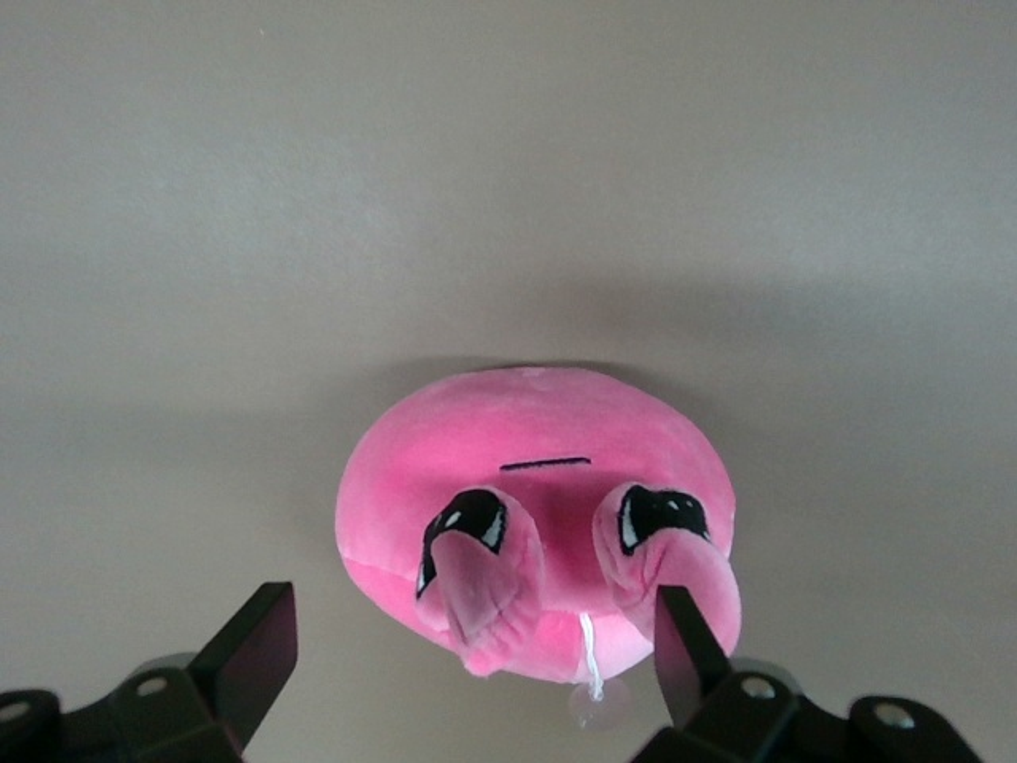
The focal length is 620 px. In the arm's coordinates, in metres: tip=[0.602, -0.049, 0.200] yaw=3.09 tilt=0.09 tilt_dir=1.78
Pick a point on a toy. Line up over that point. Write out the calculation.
Toy: pixel (520, 507)
Spot straight below the gripper: (476, 600)
Offset right in the image ~ 0.013 m
Offset up in the image ~ 0.016 m
Image right, in the arm's axes = (cos(yaw), sin(yaw)) = (cos(3.09), sin(3.09)) = (-0.999, 0.052)
Image up, in the arm's axes = (-sin(yaw), cos(yaw)) = (-0.052, -0.999)
Move = offset right * image right + offset up * image up = 0.013 * (-0.999, 0.052) + 0.016 * (-0.052, -0.999) = (-0.014, -0.015) m
Goal = tip + move = (0.602, -0.049) + (-0.014, -0.015) = (0.588, -0.064) m
Length of the move = sqrt((-0.014)**2 + (-0.015)**2) = 0.021 m
Lined up before moving (within 0.02 m)? 0.021 >= 0.02, so no
